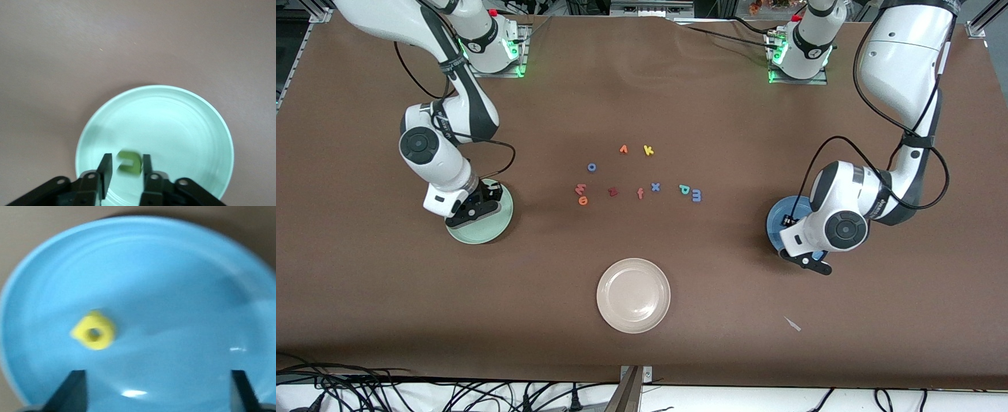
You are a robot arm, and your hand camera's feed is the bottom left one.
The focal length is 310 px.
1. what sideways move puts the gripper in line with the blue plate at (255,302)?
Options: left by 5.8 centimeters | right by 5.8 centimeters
right by 5.8 centimeters
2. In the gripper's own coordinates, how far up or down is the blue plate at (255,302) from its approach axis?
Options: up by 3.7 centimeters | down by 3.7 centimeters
up by 3.7 centimeters
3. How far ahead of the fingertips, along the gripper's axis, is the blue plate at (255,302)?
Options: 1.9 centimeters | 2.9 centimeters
2.9 centimeters
